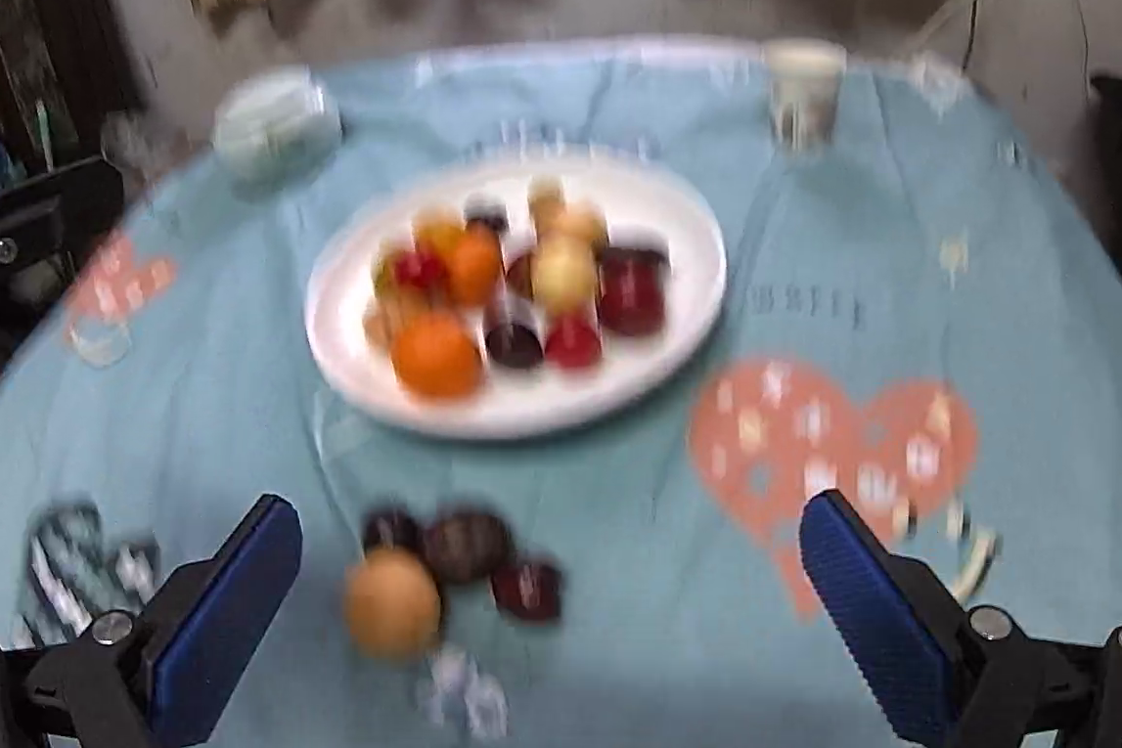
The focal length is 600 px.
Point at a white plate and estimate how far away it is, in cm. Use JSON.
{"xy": [640, 201], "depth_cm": 40.2}
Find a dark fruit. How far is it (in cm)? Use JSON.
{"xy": [390, 528], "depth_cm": 25.1}
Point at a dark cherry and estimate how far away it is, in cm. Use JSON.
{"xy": [525, 591], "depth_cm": 22.8}
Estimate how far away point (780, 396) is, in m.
0.296
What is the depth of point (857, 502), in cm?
24.7
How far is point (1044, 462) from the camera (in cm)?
22.9
